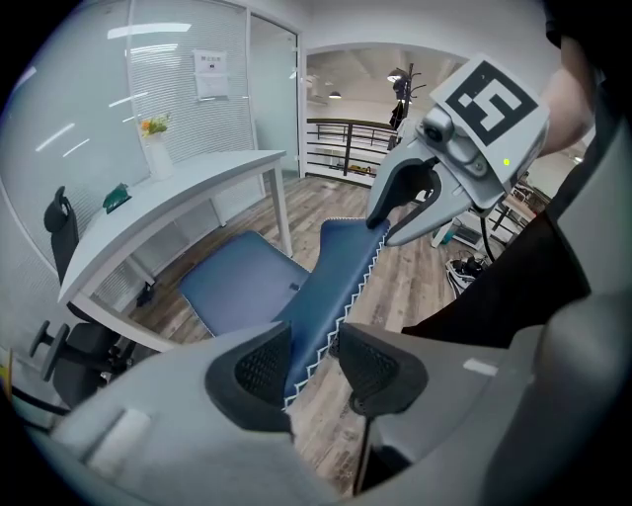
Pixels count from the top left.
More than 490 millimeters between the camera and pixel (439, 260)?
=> yep
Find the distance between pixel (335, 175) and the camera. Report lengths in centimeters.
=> roughly 238.4 centimeters
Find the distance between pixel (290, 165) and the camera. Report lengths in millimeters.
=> roughly 2289 millimeters
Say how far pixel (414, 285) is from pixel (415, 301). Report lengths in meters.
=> roughly 0.143 meters
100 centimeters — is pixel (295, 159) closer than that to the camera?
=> nope
